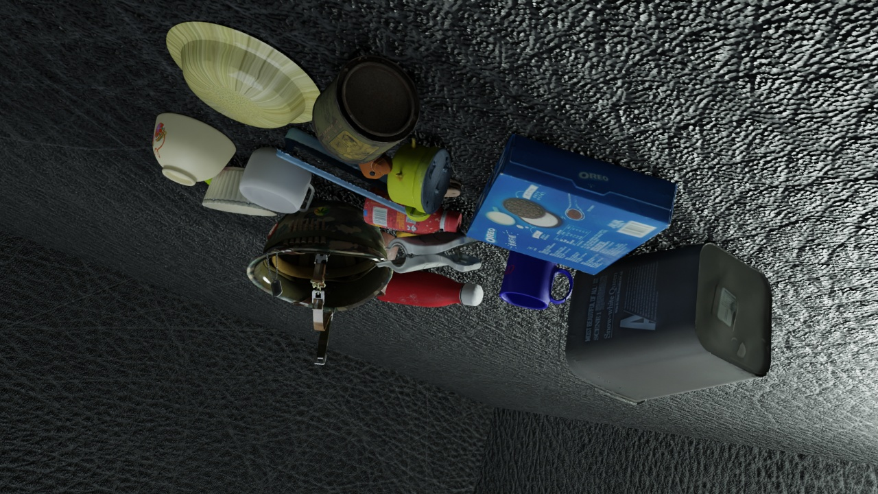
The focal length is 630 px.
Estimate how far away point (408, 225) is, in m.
0.889
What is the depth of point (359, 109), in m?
0.602
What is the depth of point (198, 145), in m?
0.892
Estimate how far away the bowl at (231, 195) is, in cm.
100.3
